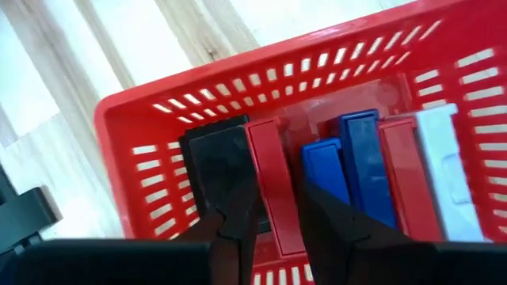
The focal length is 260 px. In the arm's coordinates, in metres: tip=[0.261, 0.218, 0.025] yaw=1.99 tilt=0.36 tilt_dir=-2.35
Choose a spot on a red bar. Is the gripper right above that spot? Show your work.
Red bar: at (272, 178)
Going straight down, the gripper lands at: (278, 187)
Offset right in the picture ≈ -0.003 m
Offset up in the picture ≈ 0.006 m
Picture right, in the arm's axes = (cos(yaw), sin(yaw)) = (cos(1.99), sin(1.99)) = (-0.407, 0.913)
Picture up, in the arm's axes = (-sin(yaw), cos(yaw)) = (-0.913, -0.407)
Move = offset right · picture right + offset up · picture up = -0.003 · (-0.407, 0.913) + 0.006 · (-0.913, -0.407) = (-0.004, -0.005) m
Target = tip + move = (0.261, 0.218) + (-0.004, -0.005) = (0.257, 0.213) m
Length of the move = √((-0.004)² + (-0.005)²) = 0.006 m
Lined up (within 0.02 m)? 0.006 < 0.02, so yes
